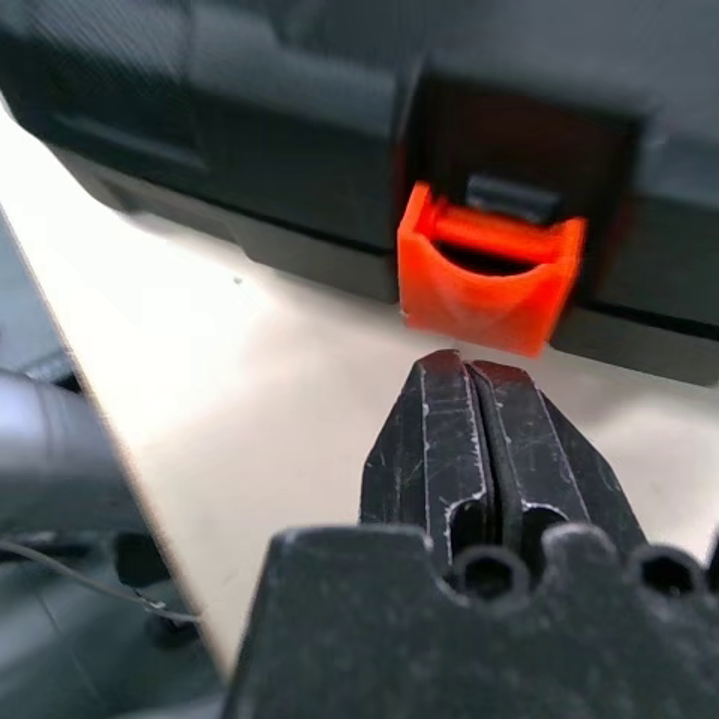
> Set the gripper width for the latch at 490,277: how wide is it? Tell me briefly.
Probably around 25 mm.
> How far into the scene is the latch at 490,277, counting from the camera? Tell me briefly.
Estimated at 82 mm.
